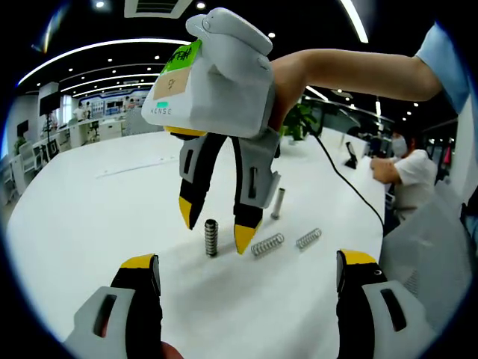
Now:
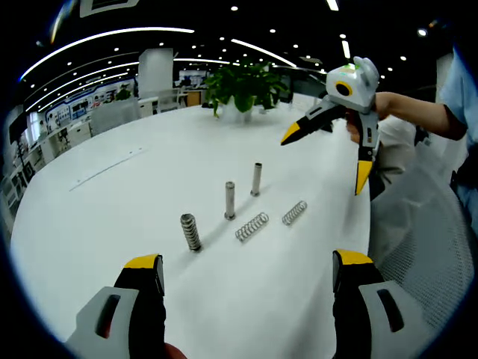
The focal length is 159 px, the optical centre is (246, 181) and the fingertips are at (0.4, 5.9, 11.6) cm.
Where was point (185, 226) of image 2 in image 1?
[208, 230]
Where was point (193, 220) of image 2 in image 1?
[216, 226]
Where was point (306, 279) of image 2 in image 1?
[311, 297]
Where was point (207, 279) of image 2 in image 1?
[217, 283]
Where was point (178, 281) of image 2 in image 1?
[189, 280]
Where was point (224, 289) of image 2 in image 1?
[232, 294]
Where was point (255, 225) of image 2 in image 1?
[270, 244]
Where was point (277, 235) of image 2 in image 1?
[289, 256]
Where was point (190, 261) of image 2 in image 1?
[204, 265]
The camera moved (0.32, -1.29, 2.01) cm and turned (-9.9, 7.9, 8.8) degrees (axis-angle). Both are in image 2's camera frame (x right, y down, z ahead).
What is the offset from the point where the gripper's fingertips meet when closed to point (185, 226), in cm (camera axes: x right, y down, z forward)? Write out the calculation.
In image 1: (208, 230)
Lens distortion: small
Corrected for the turn = (208, 230) rotated by (9.9, -7.9, -8.8) degrees = (192, 209)
Parallax in y = 209 - 226 = -17 px
Pixels from centre = 209 - 181 = 28 px
Depth = (focal length * move down - pixels from centre * move ahead) / parallax = (159 * (-1.29) - 28 * 2.01) / (-17) = (-205.11 - 56.28) / (-17) = -261.39 / (-17) = 15.4 cm
Right of the camera ~ -6.3 cm
Down from the camera ~ 4.7 cm
From the fingertips = (right, down, depth) - fingertips = (-6.3, 4.7, 15.4) - (0.4, 5.9, 11.6) = (-6.7, -1.2, 3.8) cm
Would the fingertips close on that exact spot? no
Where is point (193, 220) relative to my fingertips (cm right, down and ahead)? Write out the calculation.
In image 1: (216, 226)
Lens distortion: small
Corrected for the turn = (216, 226) rotated by (9.9, -7.9, -8.8) degrees = (199, 204)
Parallax in y = 204 - 220 = -16 px
Pixels from centre = 204 - 181 = 23 px
Depth = (focal length * move down - pixels from centre * move ahead) / parallax = (159 * (-1.29) - 23 * 2.01) / (-16) = (-205.11 - 46.23) / (-16) = -251.34 / (-16) = 15.7 cm
Right of the camera ~ -5.5 cm
Down from the camera ~ 4.0 cm
From the fingertips = (right, down, depth) - fingertips = (-5.5, 4.0, 15.7) - (0.4, 5.9, 11.6) = (-5.9, -1.9, 4.1) cm
Would the fingertips close on that exact spot? no
